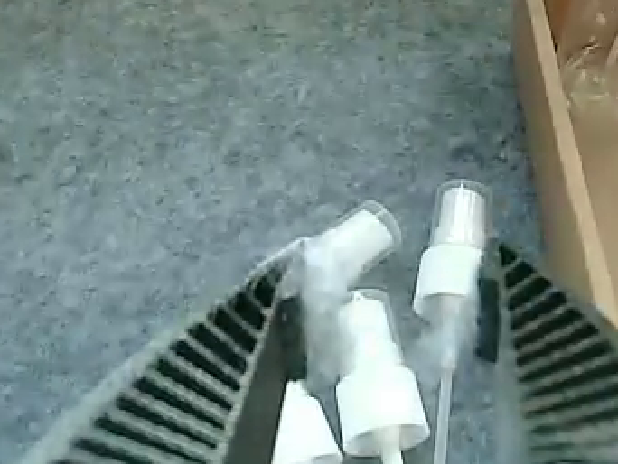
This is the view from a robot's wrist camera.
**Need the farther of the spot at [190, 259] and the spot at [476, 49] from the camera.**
the spot at [476, 49]

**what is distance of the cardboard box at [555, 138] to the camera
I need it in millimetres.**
228 millimetres

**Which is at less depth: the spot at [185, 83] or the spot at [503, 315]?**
the spot at [503, 315]

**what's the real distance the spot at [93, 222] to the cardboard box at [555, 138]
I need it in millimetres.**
147 millimetres

